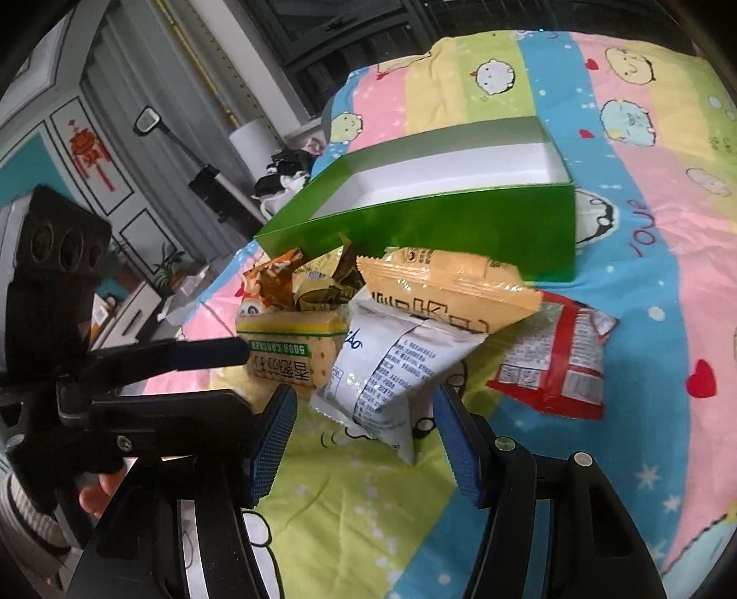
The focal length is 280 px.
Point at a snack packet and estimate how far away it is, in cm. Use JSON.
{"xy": [472, 292], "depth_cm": 10.7}
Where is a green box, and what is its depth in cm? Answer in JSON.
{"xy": [487, 188], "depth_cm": 13.5}
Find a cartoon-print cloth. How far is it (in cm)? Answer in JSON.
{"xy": [420, 527], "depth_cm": 10.1}
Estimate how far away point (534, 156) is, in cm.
24.6
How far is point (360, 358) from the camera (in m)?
0.125
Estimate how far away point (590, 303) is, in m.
0.136
